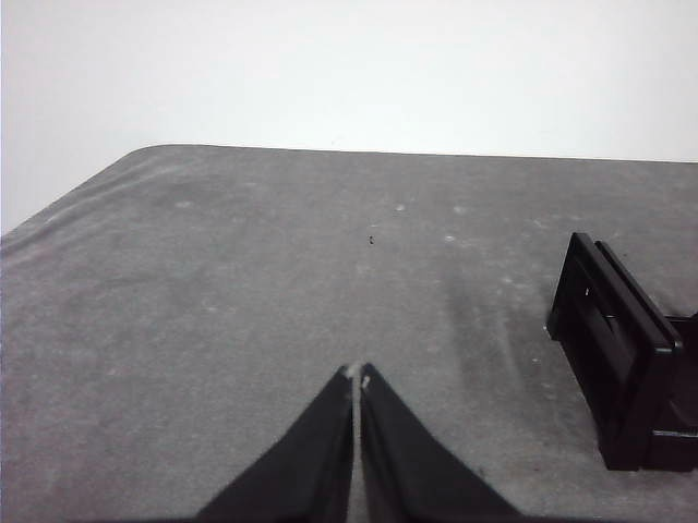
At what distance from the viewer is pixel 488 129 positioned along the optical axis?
699mm

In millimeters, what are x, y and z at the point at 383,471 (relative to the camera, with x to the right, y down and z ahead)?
(4, 35, 83)

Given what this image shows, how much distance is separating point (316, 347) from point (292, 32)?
0.482 meters

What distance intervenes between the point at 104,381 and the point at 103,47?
1.816 feet

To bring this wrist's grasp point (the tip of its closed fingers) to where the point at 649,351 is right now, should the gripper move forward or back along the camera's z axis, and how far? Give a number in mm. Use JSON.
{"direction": "forward", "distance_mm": 102}

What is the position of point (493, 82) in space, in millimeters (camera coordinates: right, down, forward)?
(183, -242, 669)

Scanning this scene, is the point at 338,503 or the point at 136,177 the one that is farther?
the point at 136,177

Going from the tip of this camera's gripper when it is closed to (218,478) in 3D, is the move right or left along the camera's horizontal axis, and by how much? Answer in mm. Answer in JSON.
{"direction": "left", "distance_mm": 70}

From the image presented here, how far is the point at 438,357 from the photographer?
0.331 m

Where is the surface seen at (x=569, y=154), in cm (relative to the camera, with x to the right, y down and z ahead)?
(30.3, -15.4, 71.0)

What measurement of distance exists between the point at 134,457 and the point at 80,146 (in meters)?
0.635

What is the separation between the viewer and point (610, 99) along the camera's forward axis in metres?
0.671

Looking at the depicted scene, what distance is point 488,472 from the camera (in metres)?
0.254

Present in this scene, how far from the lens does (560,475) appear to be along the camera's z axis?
0.254m

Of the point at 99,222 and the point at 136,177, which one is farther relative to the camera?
the point at 136,177

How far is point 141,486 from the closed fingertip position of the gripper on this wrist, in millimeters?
182

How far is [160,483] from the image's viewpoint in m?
0.247

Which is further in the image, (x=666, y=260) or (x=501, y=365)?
(x=666, y=260)

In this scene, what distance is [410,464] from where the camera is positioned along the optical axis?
3.07 inches

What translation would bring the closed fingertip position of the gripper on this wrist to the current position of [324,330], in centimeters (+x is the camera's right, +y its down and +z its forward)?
(-2.5, 2.0, 23.2)

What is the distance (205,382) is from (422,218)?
11.85 inches

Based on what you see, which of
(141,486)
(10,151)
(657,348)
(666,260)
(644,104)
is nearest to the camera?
(657,348)

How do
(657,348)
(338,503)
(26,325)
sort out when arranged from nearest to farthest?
(338,503), (657,348), (26,325)

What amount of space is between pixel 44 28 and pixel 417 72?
0.507 meters

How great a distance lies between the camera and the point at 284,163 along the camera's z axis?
26.86 inches

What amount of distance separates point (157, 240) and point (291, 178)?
0.683 ft

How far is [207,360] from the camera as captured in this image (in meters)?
0.327
